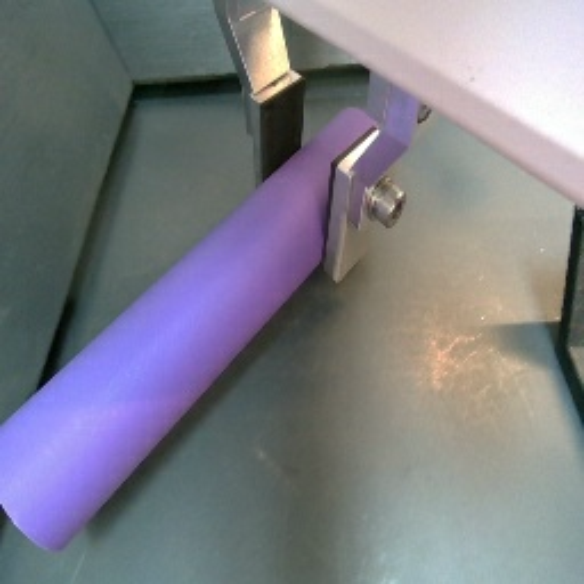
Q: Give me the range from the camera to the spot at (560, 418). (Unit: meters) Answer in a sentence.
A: The camera sees the spot at (560, 418) at a depth of 0.130 m.
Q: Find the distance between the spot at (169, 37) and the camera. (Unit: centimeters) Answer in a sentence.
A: The camera sees the spot at (169, 37) at a depth of 21.9 cm.
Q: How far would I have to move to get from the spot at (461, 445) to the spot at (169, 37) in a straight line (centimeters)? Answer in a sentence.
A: The estimated distance from the spot at (169, 37) to the spot at (461, 445) is 22.9 cm.
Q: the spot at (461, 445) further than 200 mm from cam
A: nope
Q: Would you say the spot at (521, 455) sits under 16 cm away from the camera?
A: yep
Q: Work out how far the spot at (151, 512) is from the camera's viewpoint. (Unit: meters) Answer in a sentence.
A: The spot at (151, 512) lies at roughly 0.122 m from the camera.
